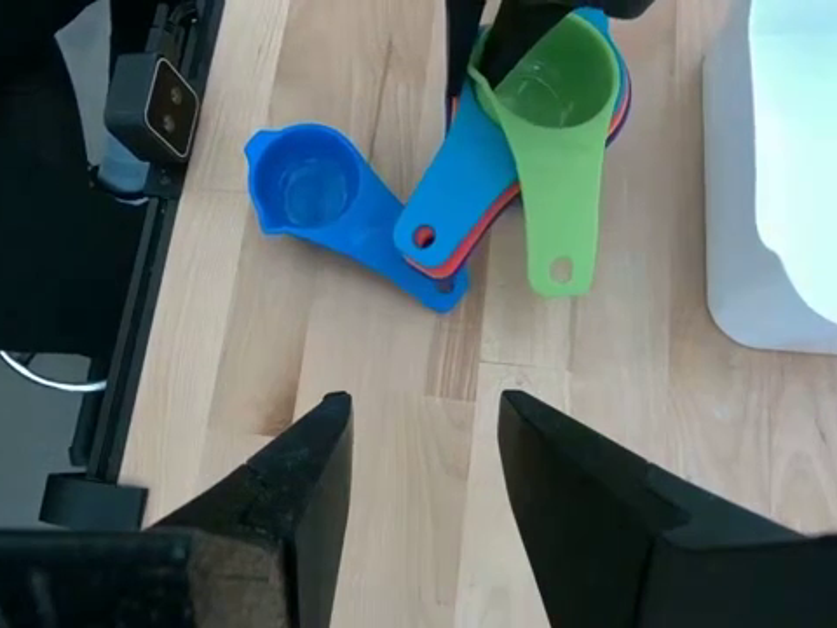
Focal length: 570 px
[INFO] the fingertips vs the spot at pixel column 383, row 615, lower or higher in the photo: higher
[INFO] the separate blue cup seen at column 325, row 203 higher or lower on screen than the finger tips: higher
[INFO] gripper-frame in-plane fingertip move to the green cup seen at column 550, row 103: right: 7.1 centimeters, up: 5.7 centimeters
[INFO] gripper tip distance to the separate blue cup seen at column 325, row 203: 23.0 centimeters
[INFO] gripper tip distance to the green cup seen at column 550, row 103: 19.8 centimeters
